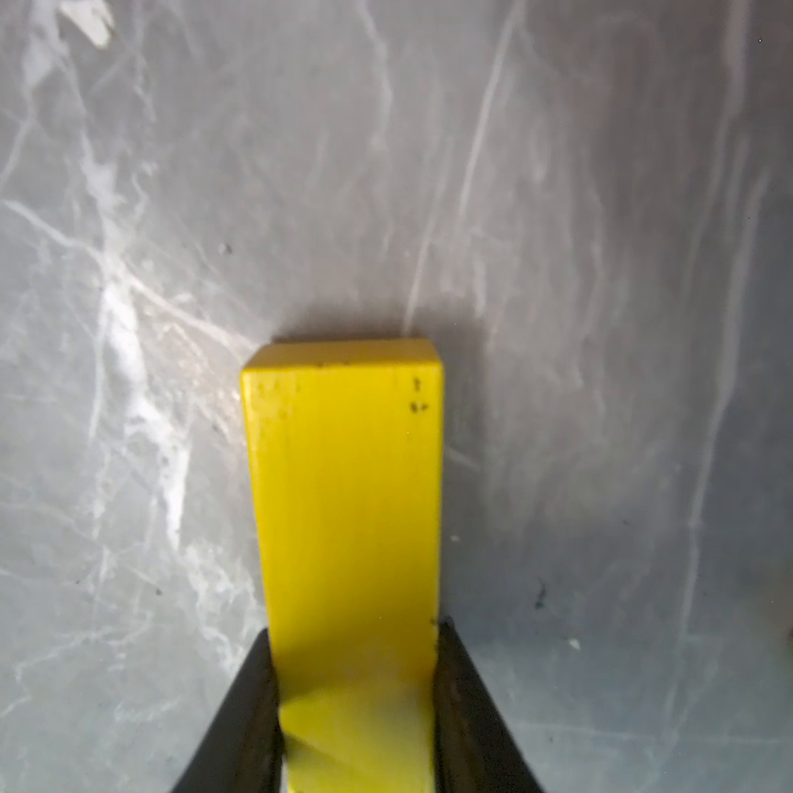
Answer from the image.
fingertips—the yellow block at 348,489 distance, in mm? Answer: 45 millimetres, roughly.
